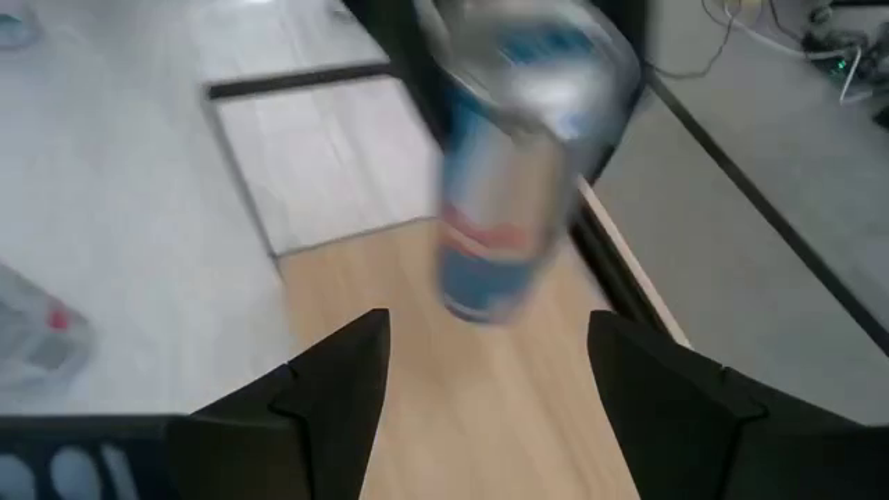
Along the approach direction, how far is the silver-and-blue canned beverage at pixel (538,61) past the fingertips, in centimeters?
around 3.0cm
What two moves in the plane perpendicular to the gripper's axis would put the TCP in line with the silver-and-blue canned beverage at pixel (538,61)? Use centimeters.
right: 1.2cm; up: 6.1cm
